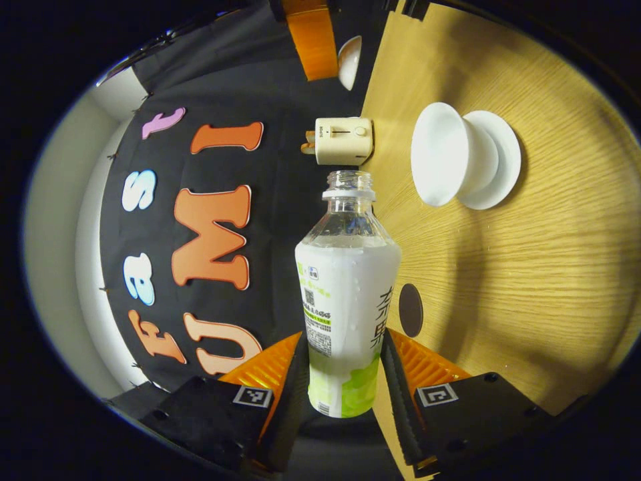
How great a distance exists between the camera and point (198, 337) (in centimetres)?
59.5

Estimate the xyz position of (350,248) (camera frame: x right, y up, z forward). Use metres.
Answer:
(0.013, -0.004, 0.090)

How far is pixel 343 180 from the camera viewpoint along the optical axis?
107mm

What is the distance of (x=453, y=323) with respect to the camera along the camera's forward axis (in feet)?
0.52

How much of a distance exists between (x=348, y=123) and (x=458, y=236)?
1.460ft

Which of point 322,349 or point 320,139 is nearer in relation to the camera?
point 322,349

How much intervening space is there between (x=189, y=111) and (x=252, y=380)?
106.9 centimetres

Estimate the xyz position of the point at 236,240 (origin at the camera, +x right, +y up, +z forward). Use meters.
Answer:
(-0.259, 0.000, 0.617)

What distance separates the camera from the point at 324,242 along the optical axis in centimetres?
9.5

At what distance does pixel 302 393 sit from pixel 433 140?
0.20 meters

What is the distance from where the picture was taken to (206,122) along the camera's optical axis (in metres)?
0.64

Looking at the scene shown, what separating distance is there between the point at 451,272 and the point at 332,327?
14.0 centimetres

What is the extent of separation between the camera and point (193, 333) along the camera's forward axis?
59.6 centimetres

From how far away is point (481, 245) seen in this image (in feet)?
0.43

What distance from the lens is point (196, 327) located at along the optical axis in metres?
0.60

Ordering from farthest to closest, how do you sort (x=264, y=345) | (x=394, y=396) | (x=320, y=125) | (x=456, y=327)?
1. (x=264, y=345)
2. (x=320, y=125)
3. (x=456, y=327)
4. (x=394, y=396)

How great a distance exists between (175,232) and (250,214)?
0.978 ft

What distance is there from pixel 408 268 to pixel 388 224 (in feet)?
0.40

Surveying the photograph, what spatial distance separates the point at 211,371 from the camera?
0.59 meters

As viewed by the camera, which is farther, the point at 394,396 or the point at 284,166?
the point at 284,166

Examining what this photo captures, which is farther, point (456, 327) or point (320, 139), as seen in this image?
point (320, 139)

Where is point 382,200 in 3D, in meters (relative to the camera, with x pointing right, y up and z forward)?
(0.127, 0.096, 0.423)

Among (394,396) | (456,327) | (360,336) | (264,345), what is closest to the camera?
(394,396)
